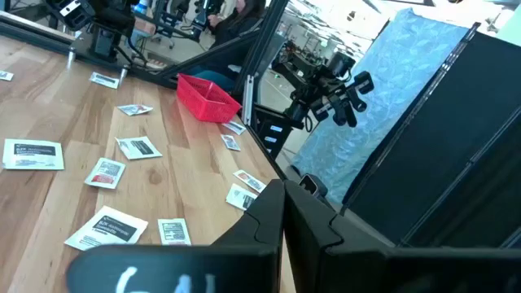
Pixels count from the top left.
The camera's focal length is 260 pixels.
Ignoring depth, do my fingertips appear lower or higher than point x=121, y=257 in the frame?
In the frame, the fingertips appear higher than point x=121, y=257.
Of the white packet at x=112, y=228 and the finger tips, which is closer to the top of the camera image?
The finger tips are closer to the top edge than the white packet at x=112, y=228.
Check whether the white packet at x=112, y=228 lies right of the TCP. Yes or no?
No.
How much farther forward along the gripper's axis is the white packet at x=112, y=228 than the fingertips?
Something like 121 millimetres.
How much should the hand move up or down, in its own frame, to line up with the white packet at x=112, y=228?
Shift 109 millimetres down.
